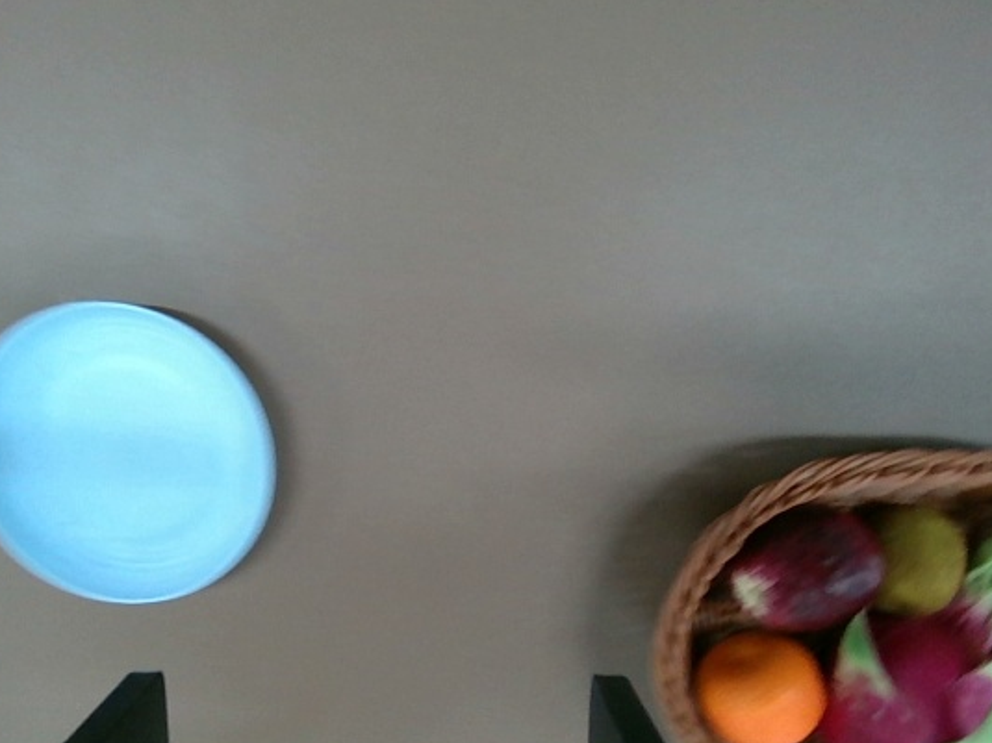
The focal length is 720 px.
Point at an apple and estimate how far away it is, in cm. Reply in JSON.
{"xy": [809, 566], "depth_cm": 40.1}
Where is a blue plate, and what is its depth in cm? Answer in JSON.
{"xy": [117, 451], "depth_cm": 47.0}
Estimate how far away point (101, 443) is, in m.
0.470
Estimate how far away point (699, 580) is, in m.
0.421
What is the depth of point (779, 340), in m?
0.448
